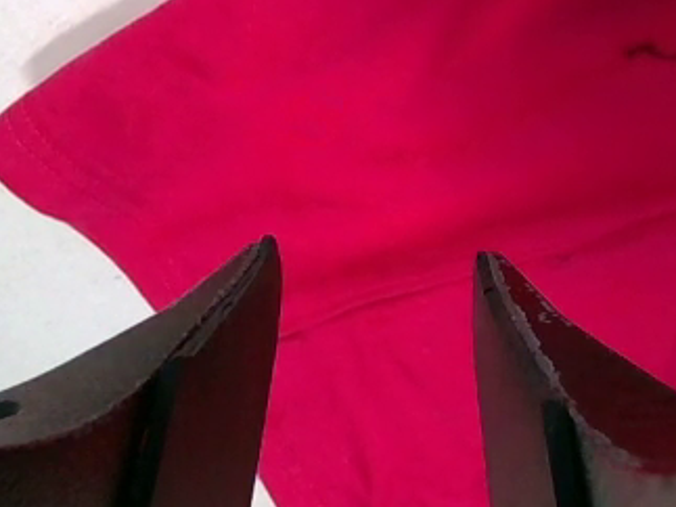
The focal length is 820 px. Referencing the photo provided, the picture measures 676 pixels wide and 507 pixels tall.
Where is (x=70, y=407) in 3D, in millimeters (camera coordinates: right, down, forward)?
(-25, 14, 81)

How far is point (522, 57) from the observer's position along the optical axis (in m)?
0.20

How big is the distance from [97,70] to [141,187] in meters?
0.04

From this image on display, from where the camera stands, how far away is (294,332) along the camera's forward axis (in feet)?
0.89

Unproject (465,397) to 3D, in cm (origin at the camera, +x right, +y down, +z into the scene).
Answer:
(4.1, 4.5, 26.2)

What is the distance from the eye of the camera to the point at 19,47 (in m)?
0.25

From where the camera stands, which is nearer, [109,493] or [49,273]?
[109,493]

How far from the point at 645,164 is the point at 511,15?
0.05 meters

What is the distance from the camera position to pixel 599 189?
8.23 inches

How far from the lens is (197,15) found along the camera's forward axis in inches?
8.44

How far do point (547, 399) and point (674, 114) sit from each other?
0.440 feet

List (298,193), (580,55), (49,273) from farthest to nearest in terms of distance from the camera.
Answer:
1. (49,273)
2. (298,193)
3. (580,55)

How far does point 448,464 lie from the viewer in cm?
27.8

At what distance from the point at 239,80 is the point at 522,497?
0.527 ft

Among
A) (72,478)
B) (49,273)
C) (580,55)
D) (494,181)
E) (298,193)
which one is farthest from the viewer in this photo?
(49,273)

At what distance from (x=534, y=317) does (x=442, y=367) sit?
0.15 metres

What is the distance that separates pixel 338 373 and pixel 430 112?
0.326ft

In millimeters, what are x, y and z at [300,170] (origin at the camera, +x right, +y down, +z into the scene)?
(-11, -24, 237)

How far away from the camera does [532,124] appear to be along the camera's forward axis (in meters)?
0.21

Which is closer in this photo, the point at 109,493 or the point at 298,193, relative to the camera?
the point at 109,493

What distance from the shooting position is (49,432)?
0.07 metres

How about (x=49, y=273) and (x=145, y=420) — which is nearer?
(x=145, y=420)

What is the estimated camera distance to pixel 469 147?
216 millimetres
